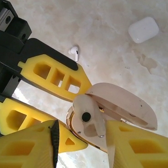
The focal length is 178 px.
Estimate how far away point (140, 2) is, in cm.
39.9
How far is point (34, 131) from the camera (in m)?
0.08
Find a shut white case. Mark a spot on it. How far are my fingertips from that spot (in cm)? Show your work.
Where the fingertips would meet: at (82, 128), depth ≈ 9.3 cm
Shut white case: at (143, 30), depth ≈ 36.9 cm
Ahead = object depth − fingertip depth = 36.9 − 9.3 = 27.6 cm
Right of the fingertips ≈ 13.0 cm
Down from the fingertips ≈ -10.1 cm
Straight-line distance = √(ahead² + right² + down²) = √(27.6² + 13.0² + (-10.1)²) = 32.1 cm
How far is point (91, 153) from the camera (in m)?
0.36
